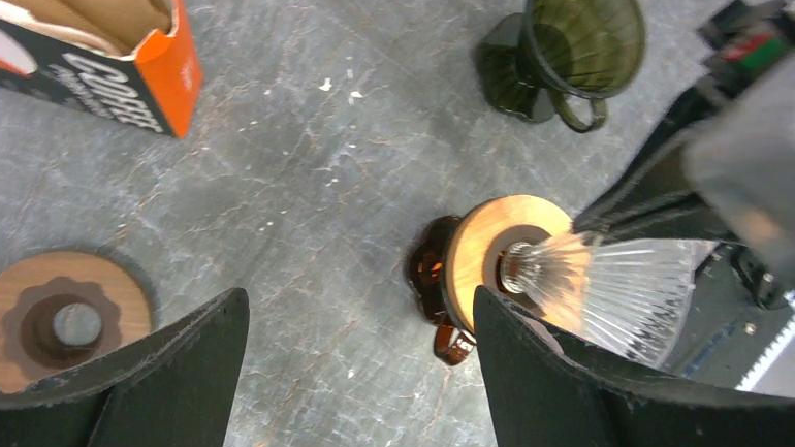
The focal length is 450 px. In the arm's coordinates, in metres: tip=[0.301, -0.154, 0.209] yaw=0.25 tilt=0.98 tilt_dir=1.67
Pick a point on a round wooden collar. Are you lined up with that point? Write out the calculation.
Round wooden collar: pixel (21, 354)
Where the gripper would land if lowered vertically: (301, 285)
Gap right in the image ≈ -0.172 m
Gap up in the image ≈ -0.041 m
Image right, in the arm's axes = (cos(yaw), sin(yaw)) = (cos(0.25), sin(0.25)) = (0.969, 0.247)
Image up, in the arm's axes = (-sin(yaw), cos(yaw)) = (-0.247, 0.969)
Move = gap right × image right + gap up × image up = -0.172 × (0.969, 0.247) + (-0.041) × (-0.247, 0.969) = (-0.157, -0.082) m
Target = tip + move = (0.301, -0.154) + (-0.157, -0.082) = (0.144, -0.236) m
Distance to move = √((-0.157)² + (-0.082)²) = 0.177 m
Lined up (within 0.02 m)? 0.177 ≥ 0.02, so no
